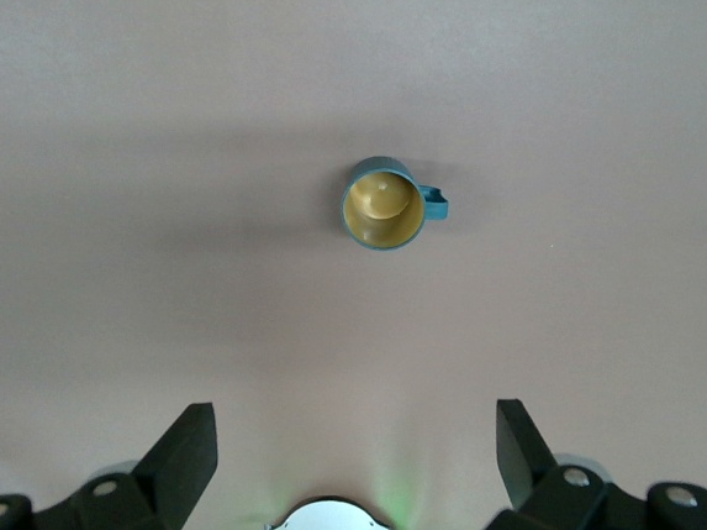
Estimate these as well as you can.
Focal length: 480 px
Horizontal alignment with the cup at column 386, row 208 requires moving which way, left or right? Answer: right
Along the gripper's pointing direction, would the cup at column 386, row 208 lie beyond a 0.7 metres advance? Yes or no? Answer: No.
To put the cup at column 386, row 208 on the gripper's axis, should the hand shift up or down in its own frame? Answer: Up.
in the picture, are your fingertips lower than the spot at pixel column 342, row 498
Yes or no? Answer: No.
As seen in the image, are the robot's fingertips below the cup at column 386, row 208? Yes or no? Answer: Yes.
